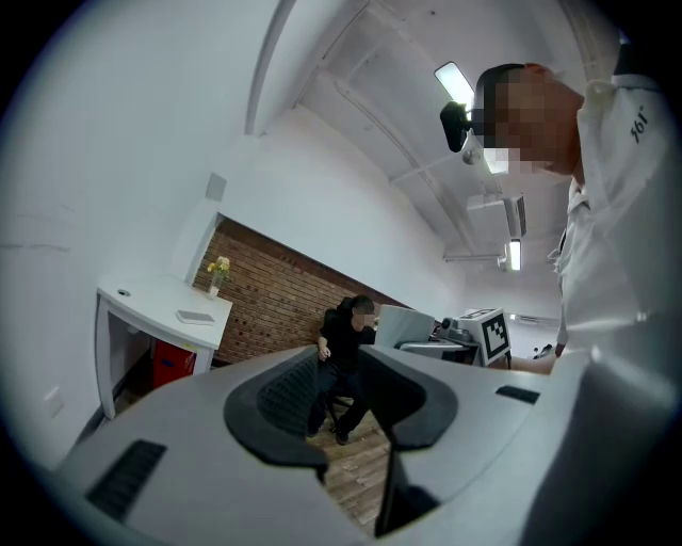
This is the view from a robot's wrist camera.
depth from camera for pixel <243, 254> ~139cm
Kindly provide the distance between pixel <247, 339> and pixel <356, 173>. ~230cm
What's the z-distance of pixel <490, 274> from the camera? ~358cm
